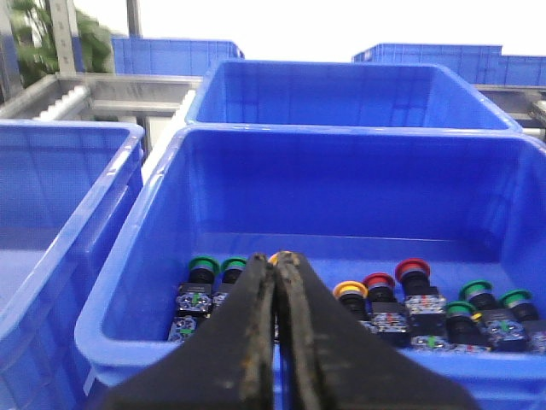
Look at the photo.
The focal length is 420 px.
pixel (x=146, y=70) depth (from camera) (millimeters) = 1412
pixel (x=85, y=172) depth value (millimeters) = 527
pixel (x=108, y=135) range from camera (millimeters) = 502
